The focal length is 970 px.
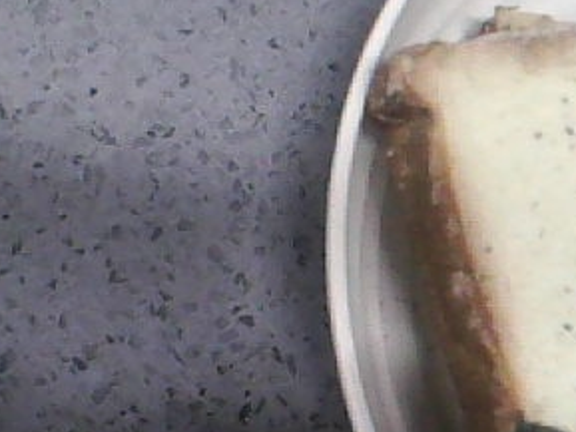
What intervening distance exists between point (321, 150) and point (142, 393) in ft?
0.201

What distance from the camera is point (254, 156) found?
194mm

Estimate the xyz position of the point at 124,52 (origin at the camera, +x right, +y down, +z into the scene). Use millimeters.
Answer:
(-32, -32, 189)

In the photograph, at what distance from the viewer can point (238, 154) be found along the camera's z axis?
193 mm

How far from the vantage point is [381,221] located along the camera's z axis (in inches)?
7.62

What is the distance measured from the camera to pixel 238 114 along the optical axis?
19.5 cm

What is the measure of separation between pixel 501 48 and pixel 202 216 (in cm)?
6.1

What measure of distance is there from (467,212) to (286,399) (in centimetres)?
5.1

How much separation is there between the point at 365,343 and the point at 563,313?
36 millimetres

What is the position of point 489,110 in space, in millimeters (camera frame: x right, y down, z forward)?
(33, -17, 166)

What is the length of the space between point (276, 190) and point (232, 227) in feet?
0.040

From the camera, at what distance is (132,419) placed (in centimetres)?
17.4

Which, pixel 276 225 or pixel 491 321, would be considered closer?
pixel 491 321

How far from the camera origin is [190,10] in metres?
0.196

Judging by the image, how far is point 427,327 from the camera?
0.193 metres

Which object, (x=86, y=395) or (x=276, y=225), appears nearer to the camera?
(x=86, y=395)

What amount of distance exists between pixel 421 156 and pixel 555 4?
0.239 ft

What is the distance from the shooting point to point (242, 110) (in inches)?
7.70

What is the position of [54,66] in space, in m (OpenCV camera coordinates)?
(-0.044, -0.028, 0.184)

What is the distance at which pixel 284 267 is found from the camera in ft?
0.628

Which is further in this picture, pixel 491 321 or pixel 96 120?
pixel 96 120
